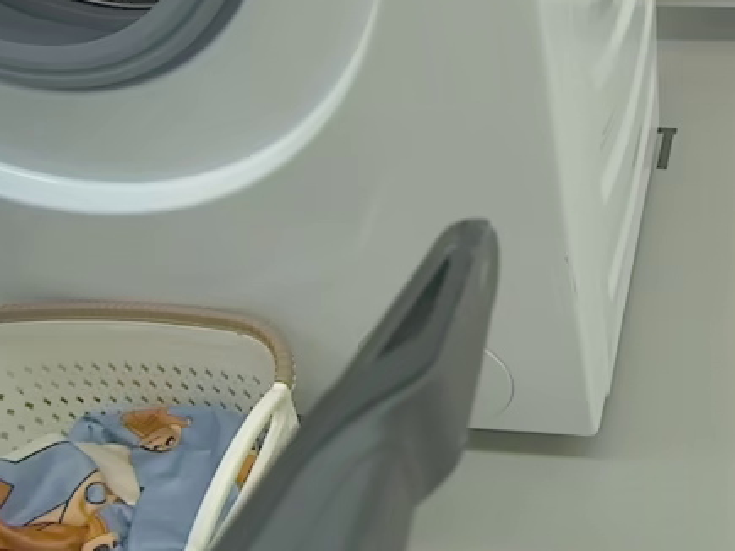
Please determine whether point (x=78, y=185) is closer to the camera than point (x=627, y=256). True or false? True.
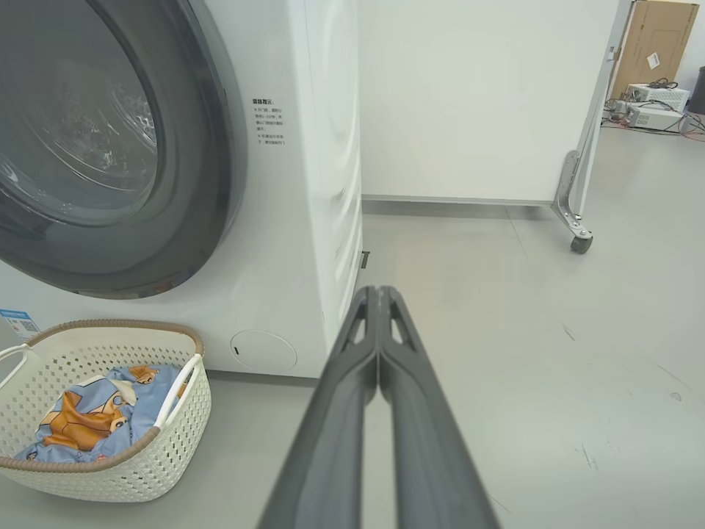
Please determine whether point (x=393, y=233) is closer to the camera than point (x=194, y=162). True or false? False.
